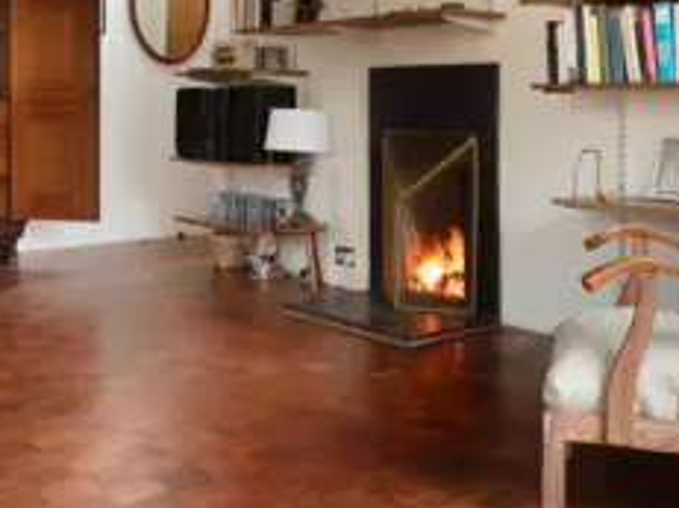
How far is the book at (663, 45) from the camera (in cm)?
348.4
